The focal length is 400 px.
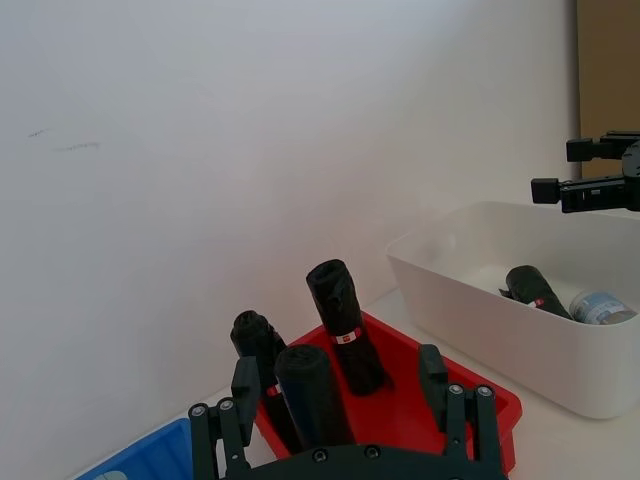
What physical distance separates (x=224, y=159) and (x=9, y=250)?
24.2 cm

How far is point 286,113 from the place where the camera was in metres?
0.515

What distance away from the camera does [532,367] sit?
0.370 metres

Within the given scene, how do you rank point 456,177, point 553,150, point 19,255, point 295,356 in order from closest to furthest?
point 295,356
point 19,255
point 456,177
point 553,150

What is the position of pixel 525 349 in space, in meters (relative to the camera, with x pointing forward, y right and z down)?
(0.367, 0.191, 0.108)

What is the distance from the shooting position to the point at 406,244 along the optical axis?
0.558 metres

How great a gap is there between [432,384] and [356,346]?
263mm

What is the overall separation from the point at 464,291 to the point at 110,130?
412mm

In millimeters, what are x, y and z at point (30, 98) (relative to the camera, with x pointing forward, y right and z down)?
(385, -287, -134)

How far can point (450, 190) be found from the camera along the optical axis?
2.220 ft

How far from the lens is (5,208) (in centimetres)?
38.8

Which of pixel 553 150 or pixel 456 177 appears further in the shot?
pixel 553 150

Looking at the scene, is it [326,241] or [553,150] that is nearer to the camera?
[326,241]

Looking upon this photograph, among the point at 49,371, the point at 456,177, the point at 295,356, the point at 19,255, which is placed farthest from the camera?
the point at 456,177

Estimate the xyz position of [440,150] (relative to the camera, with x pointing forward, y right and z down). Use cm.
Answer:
(65.1, 19.6, -13.9)

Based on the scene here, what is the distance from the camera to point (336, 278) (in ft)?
1.303

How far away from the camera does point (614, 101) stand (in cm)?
70.6

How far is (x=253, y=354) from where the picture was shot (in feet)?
1.165

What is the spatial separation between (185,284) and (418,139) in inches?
16.15

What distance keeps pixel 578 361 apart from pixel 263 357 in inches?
10.50

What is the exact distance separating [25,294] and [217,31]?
1.172ft

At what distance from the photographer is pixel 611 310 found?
39.4 cm

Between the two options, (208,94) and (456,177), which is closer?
(208,94)
